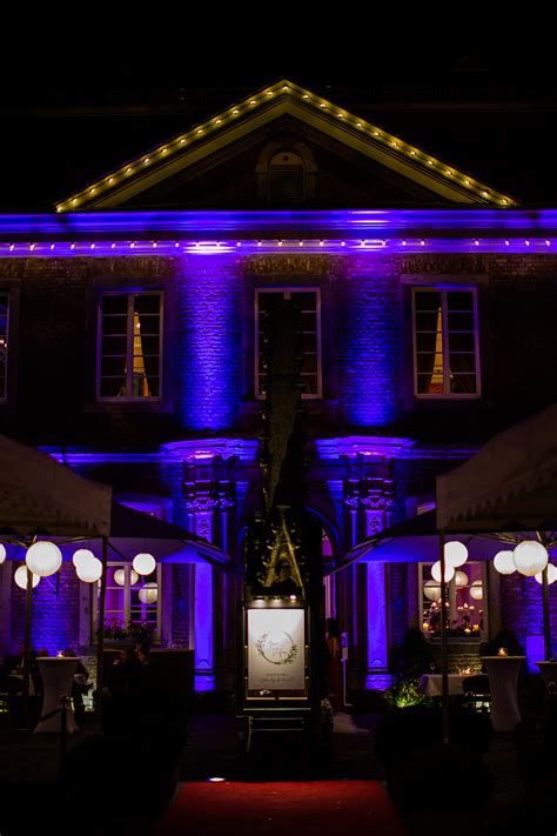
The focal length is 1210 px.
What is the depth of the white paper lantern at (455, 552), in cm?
1503.1
